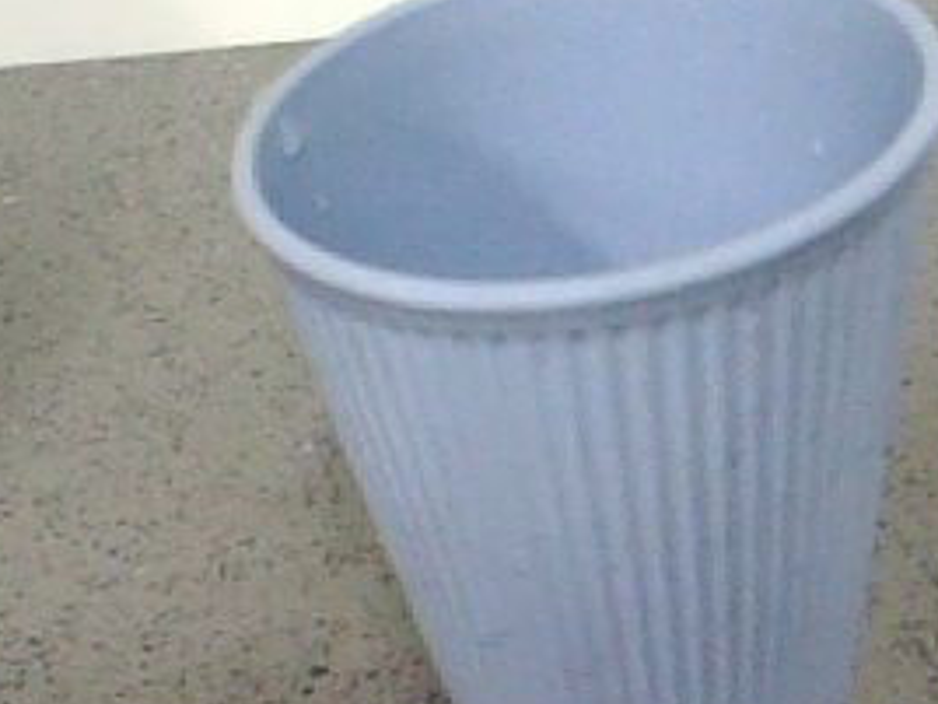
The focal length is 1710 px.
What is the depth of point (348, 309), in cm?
18.0
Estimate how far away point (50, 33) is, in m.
0.50
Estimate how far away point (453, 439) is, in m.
0.18
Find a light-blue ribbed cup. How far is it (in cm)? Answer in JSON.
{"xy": [582, 208], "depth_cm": 24.3}
